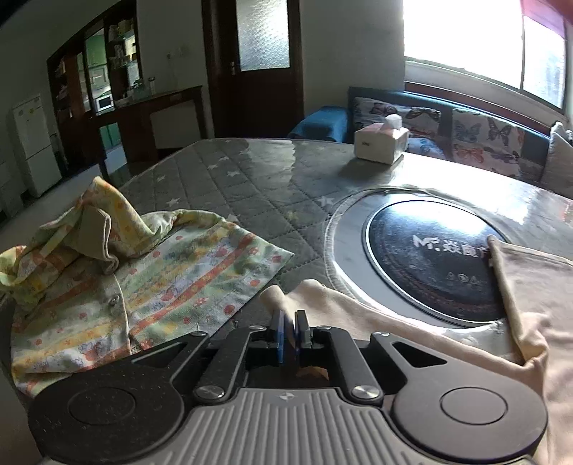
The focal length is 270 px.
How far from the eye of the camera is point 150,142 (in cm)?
243.0

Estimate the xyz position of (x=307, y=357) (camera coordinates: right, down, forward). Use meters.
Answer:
(0.008, 0.042, 0.099)

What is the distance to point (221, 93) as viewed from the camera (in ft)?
6.839

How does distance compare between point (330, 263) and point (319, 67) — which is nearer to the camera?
point (330, 263)

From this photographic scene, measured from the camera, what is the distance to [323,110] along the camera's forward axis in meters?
1.583

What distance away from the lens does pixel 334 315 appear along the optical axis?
207 millimetres

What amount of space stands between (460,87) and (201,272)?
279.7cm

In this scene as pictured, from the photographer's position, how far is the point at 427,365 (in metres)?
0.073

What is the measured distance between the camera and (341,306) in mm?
211

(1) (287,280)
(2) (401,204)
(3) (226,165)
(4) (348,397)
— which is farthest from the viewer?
(3) (226,165)

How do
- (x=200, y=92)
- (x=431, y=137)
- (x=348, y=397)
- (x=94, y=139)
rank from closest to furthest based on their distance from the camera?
(x=348, y=397), (x=431, y=137), (x=200, y=92), (x=94, y=139)

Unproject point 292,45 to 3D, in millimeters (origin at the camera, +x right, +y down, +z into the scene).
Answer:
(30, -1594, 1613)

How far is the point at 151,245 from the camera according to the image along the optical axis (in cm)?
28.5

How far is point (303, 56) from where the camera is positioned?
64.77 inches

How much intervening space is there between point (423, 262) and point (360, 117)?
1.643m

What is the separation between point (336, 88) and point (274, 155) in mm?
1649

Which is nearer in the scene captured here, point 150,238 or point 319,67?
point 150,238

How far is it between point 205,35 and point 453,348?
2.631 metres

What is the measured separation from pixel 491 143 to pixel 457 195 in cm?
163.0

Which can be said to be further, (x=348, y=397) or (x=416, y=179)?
(x=416, y=179)

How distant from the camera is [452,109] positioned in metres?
1.406

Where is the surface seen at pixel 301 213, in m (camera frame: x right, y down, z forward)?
(0.017, -0.050, 0.350)

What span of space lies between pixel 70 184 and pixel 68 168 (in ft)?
2.642
